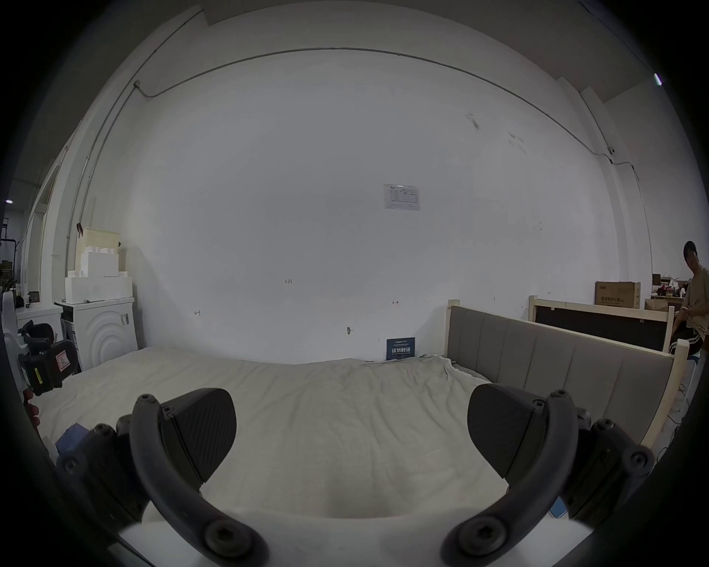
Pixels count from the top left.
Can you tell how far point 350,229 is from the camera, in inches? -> about 46.6 in
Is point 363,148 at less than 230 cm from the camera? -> yes
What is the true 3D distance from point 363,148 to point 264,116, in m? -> about 0.793 m
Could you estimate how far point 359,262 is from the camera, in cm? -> about 119.1 cm
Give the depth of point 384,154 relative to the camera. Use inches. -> about 46.8 in
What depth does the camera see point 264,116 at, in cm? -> about 110.7 cm
